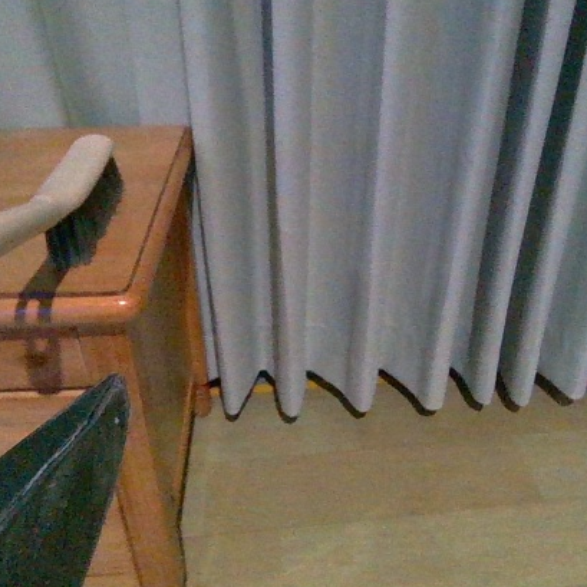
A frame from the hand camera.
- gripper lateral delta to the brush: left by 186 millimetres
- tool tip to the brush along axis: 314 millimetres
